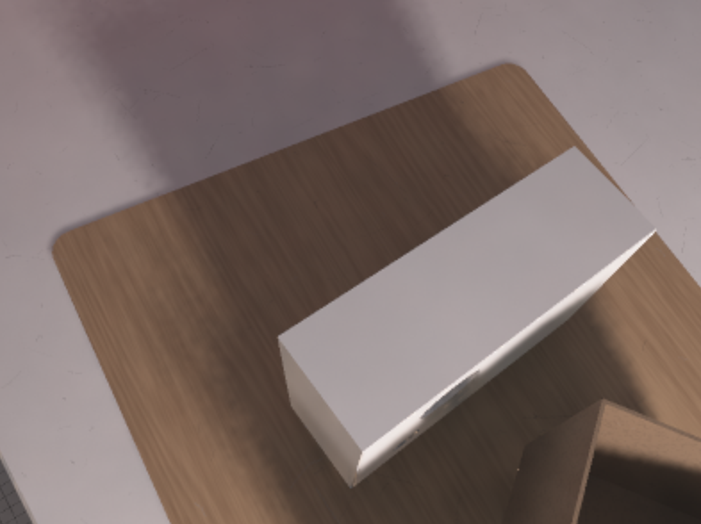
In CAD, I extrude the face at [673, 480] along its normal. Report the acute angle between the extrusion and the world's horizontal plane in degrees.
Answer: around 0°
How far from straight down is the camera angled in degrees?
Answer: around 27°
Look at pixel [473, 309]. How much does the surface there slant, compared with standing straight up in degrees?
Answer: around 90°
